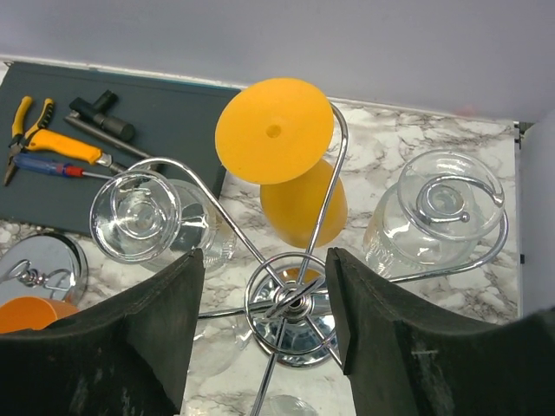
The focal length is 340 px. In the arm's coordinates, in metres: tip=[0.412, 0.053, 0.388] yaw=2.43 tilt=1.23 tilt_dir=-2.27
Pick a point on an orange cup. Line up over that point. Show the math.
Orange cup: pixel (26, 312)
Going straight down, the gripper lands at: (290, 314)
Error right in the picture ≈ -0.295 m
Error up in the picture ≈ -0.004 m
Picture right, in the arm's axes = (cos(yaw), sin(yaw)) = (cos(2.43), sin(2.43)) = (-0.757, 0.653)
Picture up, in the arm's axes = (-sin(yaw), cos(yaw)) = (-0.653, -0.757)
Move = error right × picture right + error up × picture up = -0.295 × (-0.757, 0.653) + (-0.004) × (-0.653, -0.757) = (0.226, -0.190) m
New position = tip + move = (0.412, 0.053) + (0.226, -0.190) = (0.638, -0.137) m
Length of the move = √(0.226² + (-0.190)²) = 0.295 m
Lined up already (within 0.02 m)? 0.295 ≥ 0.02, so no
